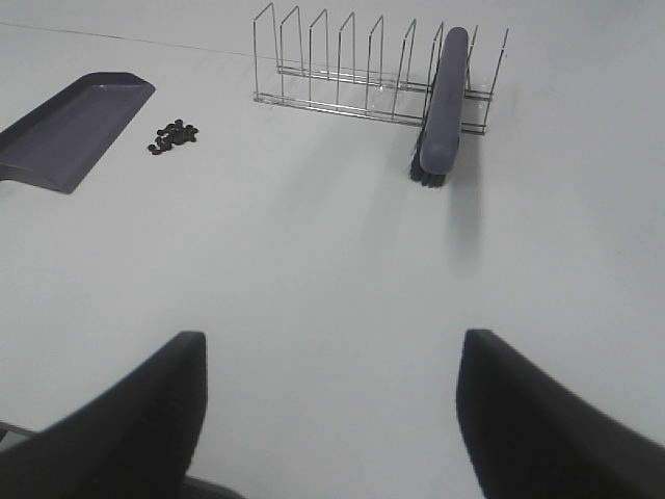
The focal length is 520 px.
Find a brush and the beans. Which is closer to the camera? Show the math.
Brush: pixel (443, 104), depth ≈ 47.2 cm
Beans: pixel (176, 135), depth ≈ 61.3 cm
Depths: 47.2 < 61.3
Closer: brush
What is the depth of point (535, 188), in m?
0.560
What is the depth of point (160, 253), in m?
0.485
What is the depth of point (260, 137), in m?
0.618
